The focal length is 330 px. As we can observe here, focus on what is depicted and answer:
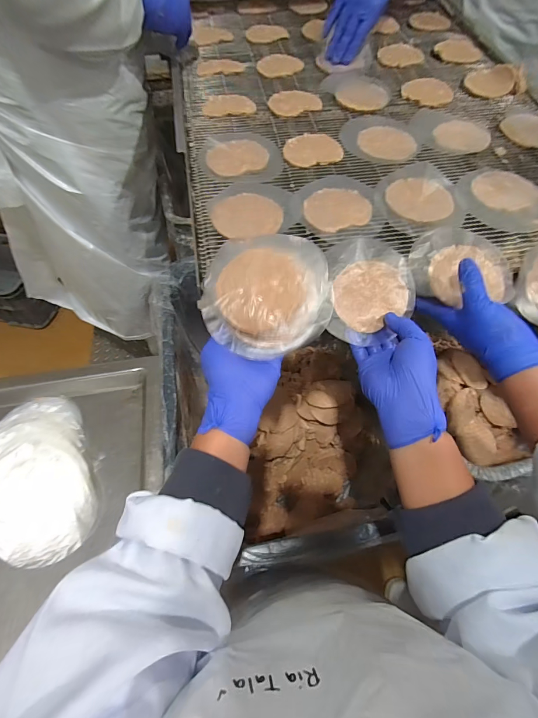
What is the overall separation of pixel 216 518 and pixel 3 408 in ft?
1.522

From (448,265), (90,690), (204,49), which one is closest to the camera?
(90,690)

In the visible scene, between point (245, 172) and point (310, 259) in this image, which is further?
point (245, 172)

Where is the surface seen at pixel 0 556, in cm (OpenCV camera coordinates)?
(-32.1, 23.6, 39.6)

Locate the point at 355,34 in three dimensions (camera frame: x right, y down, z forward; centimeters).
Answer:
(15.4, -58.1, 59.5)

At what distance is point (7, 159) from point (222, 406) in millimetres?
675

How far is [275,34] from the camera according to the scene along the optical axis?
26.89 inches

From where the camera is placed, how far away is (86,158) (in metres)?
0.613

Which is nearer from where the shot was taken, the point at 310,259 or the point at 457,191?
the point at 310,259

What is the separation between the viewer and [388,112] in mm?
554

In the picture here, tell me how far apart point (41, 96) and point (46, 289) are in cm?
56.0

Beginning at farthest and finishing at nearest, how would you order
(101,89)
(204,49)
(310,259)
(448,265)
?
(204,49)
(101,89)
(448,265)
(310,259)

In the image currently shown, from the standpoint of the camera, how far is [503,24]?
2.216 ft

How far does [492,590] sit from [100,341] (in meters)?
1.265

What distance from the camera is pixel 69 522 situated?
1.378 ft

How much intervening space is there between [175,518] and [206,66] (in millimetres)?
741

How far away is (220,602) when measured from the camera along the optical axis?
0.261 metres

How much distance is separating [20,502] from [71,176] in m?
0.557

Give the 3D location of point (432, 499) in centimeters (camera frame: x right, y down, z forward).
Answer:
(14.2, 12.2, 28.8)

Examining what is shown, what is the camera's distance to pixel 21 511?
0.417 metres

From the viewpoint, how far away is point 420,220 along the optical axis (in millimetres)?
421

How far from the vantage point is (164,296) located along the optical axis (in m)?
0.592

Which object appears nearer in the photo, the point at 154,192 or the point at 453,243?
the point at 453,243
